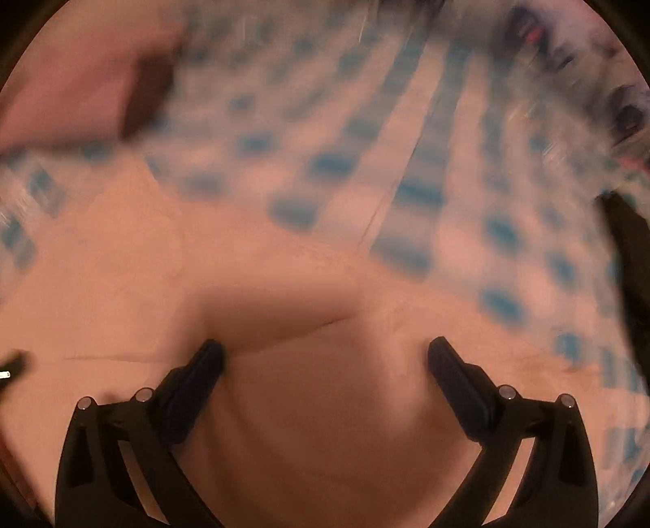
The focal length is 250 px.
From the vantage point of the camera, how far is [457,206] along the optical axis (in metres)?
0.264

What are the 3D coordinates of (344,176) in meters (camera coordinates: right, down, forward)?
(0.021, -0.110, 0.275)

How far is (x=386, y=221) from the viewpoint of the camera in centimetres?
24.2

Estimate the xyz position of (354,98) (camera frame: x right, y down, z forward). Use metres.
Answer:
(0.052, -0.321, 0.380)

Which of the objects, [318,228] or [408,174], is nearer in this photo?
[318,228]

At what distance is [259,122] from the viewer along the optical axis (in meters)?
0.333

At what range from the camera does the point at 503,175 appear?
0.314 meters

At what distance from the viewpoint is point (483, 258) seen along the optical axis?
22.6 cm

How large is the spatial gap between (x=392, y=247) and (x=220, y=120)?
13.67 inches

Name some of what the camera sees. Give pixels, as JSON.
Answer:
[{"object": "black garment", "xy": [633, 264]}]

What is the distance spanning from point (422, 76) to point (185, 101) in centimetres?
50.6

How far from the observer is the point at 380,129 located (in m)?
0.340

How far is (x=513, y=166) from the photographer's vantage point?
1.082ft

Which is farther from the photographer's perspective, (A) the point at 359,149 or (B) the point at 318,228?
(A) the point at 359,149

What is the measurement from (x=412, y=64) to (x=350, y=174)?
413 mm

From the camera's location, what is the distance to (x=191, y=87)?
0.373m

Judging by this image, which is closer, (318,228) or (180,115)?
(318,228)

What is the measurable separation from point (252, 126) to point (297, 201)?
0.187m
